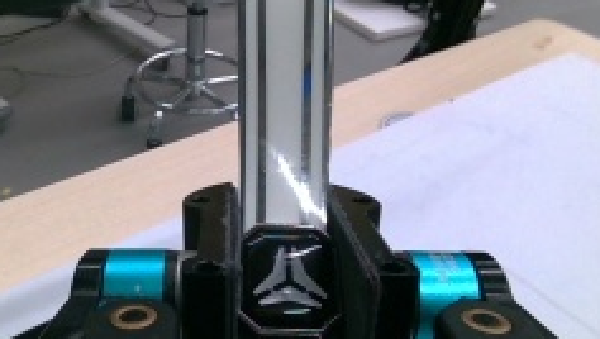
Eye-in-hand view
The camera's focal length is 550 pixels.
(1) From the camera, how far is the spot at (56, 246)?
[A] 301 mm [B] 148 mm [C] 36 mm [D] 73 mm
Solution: [A] 301 mm
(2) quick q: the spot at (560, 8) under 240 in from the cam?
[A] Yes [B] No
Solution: [A] Yes
